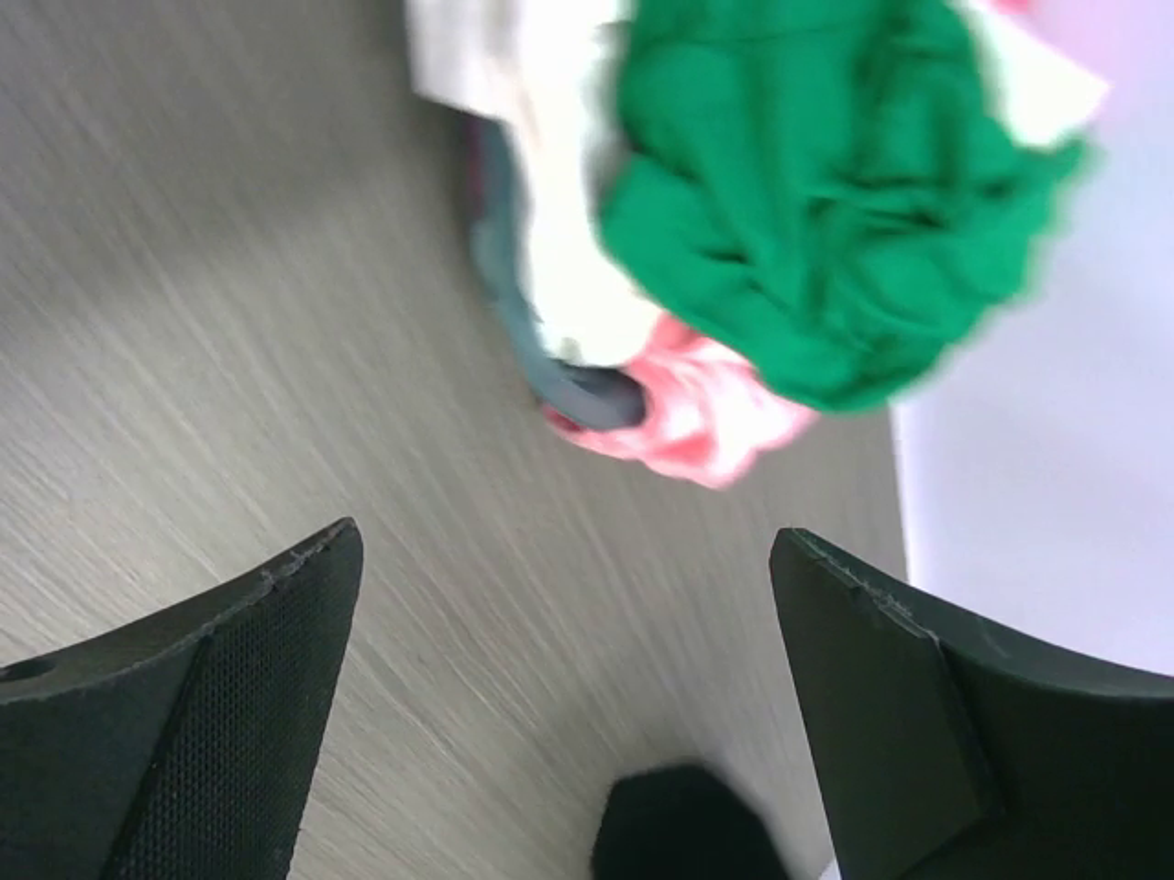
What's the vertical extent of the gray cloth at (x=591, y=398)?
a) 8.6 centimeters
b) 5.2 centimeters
a)
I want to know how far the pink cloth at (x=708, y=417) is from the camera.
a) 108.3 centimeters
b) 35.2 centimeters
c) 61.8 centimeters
b)
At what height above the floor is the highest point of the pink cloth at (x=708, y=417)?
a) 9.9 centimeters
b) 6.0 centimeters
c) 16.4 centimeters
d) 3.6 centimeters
a)
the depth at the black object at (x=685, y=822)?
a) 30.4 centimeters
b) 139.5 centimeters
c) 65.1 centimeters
c)
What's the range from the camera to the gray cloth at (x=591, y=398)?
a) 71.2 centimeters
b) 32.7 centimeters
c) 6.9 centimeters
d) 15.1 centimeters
b)
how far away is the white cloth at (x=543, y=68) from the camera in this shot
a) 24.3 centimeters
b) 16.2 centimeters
a)
